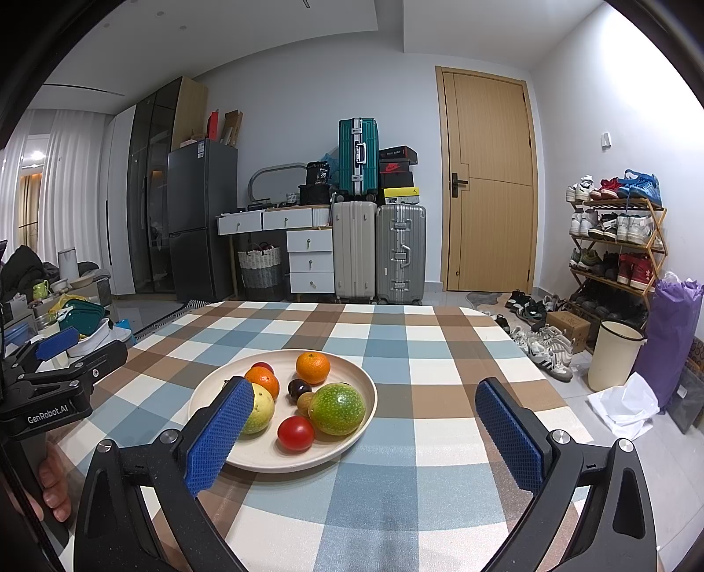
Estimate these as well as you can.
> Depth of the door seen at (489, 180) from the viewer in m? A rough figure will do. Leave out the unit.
2.3
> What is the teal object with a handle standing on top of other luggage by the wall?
A suitcase
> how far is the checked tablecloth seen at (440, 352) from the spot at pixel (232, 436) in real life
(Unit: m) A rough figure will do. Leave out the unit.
0.4
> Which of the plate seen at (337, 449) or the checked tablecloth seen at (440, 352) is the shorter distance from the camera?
plate
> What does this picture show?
A gripper's jaws frame a plate of fruit on a table, in a room with suitcases, a fridge, a wooden door and a rack of shoes.
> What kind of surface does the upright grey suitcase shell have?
It has a ridged surface with vertical grooves.
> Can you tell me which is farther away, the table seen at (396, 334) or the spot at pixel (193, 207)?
spot at pixel (193, 207)
